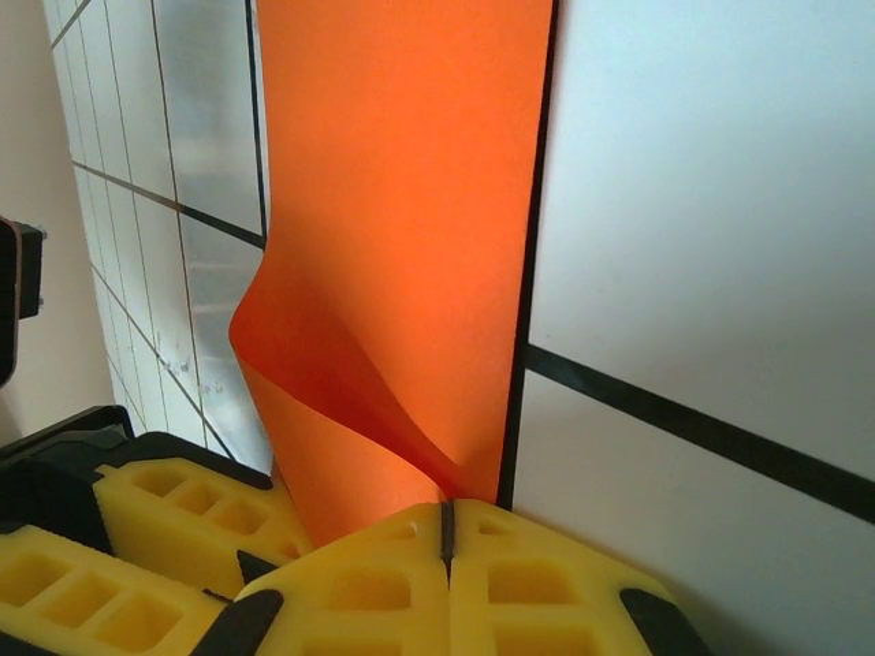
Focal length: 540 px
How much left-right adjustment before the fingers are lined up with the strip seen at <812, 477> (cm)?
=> 3.4 cm right to line up with the strip seen at <812, 477>.
